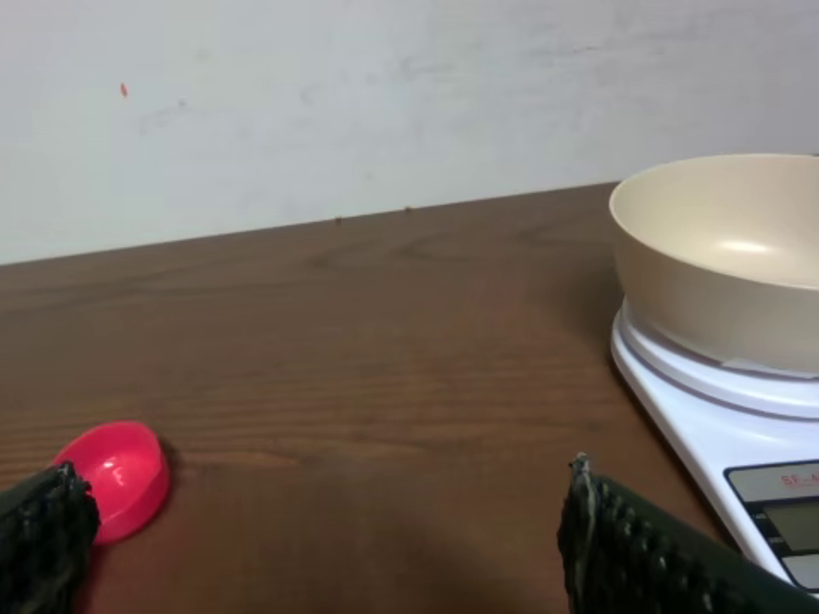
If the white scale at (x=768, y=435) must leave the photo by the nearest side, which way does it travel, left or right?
Right
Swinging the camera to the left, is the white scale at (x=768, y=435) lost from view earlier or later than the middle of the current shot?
Earlier
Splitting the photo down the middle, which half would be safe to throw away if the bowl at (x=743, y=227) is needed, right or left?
Left
